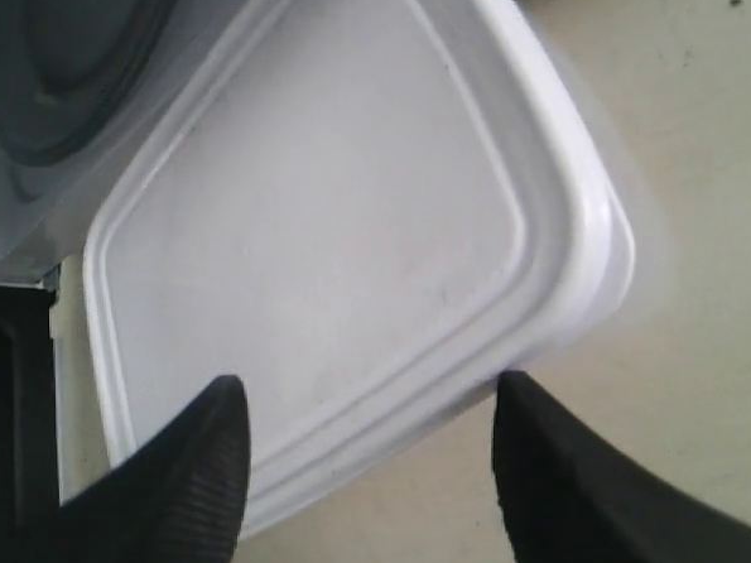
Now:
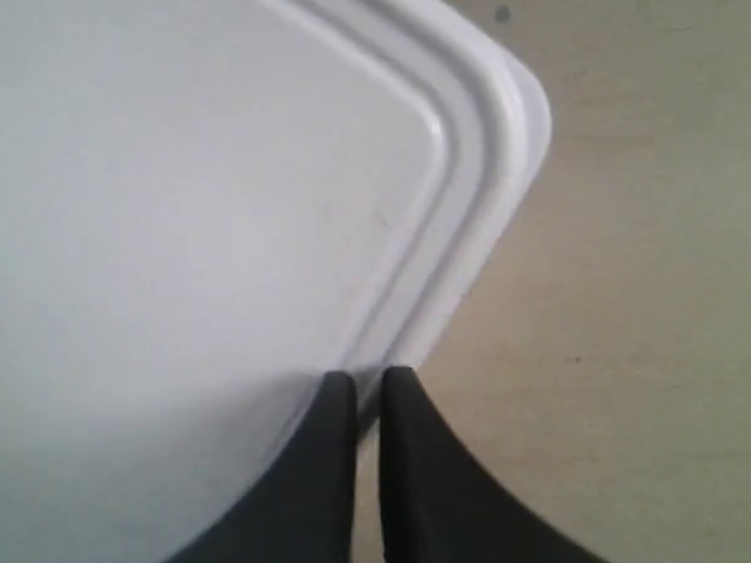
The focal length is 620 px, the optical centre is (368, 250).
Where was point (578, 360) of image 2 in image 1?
hidden
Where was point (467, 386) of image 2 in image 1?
hidden
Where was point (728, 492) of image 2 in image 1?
out of view
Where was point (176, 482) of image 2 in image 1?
out of view
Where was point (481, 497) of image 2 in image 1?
on the gripper
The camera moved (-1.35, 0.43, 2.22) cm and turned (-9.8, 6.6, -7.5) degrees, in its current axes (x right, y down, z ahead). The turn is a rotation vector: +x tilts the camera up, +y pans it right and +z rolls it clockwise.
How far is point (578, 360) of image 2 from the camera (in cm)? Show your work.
Match in image 1: hidden, so can't triangulate
Depth ≈ 15.5 cm
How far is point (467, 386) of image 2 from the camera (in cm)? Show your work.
Match in image 1: hidden, so can't triangulate
Depth ≈ 17.1 cm
